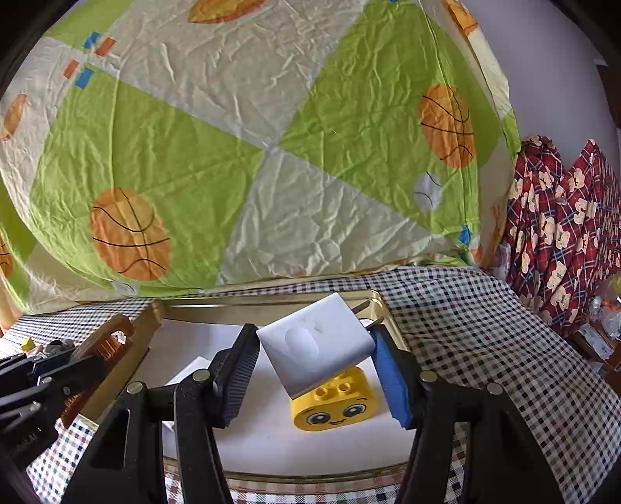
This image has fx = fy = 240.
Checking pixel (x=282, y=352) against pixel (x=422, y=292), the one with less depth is pixel (x=282, y=352).
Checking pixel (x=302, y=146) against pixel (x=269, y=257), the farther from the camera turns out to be pixel (x=269, y=257).
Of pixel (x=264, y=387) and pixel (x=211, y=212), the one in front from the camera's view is pixel (x=264, y=387).
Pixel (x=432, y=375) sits 0.074 m from the camera.
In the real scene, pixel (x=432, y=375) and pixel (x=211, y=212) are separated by 0.315 m, point to point.
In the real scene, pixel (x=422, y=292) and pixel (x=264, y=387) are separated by 0.248 m, point to point.
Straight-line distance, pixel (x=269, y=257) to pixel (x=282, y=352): 0.256 m.
